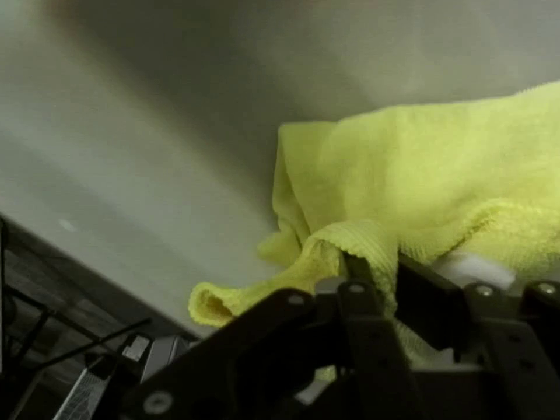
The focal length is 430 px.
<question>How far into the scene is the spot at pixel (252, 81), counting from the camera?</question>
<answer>about 21.9 centimetres</answer>
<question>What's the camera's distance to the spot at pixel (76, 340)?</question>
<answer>about 194.4 centimetres</answer>
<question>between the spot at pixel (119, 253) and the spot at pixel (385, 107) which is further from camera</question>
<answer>the spot at pixel (385, 107)</answer>
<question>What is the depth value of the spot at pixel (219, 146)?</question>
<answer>about 23.6 centimetres</answer>
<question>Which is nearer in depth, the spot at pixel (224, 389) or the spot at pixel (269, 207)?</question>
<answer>the spot at pixel (224, 389)</answer>
